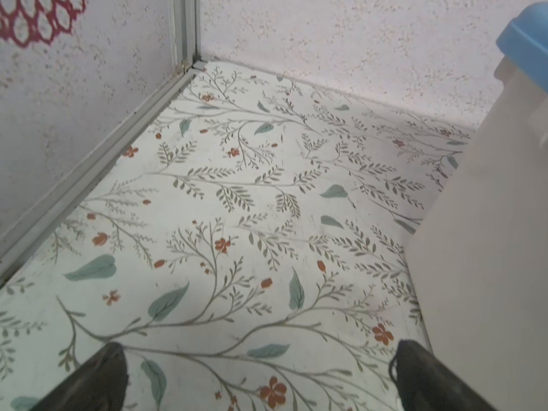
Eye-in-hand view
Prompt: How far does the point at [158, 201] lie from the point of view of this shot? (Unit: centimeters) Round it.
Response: 26 cm

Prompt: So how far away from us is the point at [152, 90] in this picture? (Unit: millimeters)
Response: 431 mm

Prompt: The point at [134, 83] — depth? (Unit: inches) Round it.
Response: 15 in

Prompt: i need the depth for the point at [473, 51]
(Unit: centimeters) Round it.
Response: 41 cm

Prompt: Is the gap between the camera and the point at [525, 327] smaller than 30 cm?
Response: yes

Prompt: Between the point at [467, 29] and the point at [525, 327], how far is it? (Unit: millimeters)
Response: 405 mm

